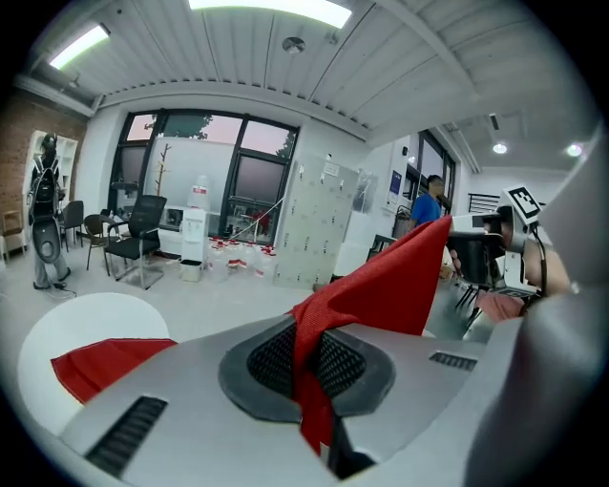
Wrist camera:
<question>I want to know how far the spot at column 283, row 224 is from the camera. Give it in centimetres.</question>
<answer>184.0 centimetres.</answer>
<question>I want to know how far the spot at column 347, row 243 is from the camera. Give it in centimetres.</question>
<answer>207.2 centimetres.</answer>
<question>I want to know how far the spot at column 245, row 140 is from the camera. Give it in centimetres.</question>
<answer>197.2 centimetres.</answer>
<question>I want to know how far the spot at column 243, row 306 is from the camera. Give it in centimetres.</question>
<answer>136.9 centimetres.</answer>
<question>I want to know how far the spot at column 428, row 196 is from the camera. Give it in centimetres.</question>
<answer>139.7 centimetres.</answer>
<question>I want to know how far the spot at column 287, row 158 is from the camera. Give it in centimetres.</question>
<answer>221.2 centimetres.</answer>
